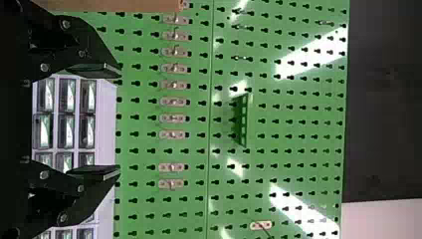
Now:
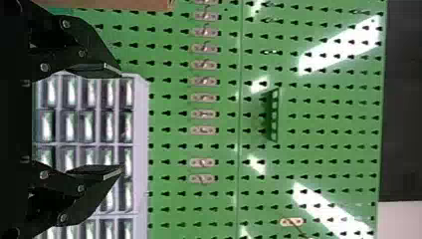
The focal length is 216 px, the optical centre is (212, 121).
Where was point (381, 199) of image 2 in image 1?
[345, 201]
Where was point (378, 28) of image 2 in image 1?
[342, 39]
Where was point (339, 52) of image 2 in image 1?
[306, 60]
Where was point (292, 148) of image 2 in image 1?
[261, 153]
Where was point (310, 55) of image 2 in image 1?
[279, 62]
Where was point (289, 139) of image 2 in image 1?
[258, 144]
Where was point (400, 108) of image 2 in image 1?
[362, 114]
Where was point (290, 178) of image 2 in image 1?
[259, 182]
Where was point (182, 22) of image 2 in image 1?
[152, 25]
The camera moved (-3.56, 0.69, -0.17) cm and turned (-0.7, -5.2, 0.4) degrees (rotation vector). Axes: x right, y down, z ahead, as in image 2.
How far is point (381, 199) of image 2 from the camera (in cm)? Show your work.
Match in image 1: (345, 201)
Lens distortion: small
Corrected for the turn = (345, 201) rotated by (0.7, 5.2, -0.4) degrees = (374, 202)
Parallax in x = 374 - 381 = -7 px, too small to triangulate
Depth ≈ 91.9 cm
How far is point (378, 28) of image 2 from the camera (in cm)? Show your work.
Match in image 1: (342, 39)
Lens distortion: small
Corrected for the turn = (342, 39) rotated by (0.7, 5.2, -0.4) degrees = (370, 30)
Parallax in x = 370 - 378 = -8 px, too small to triangulate
Depth ≈ 79.6 cm
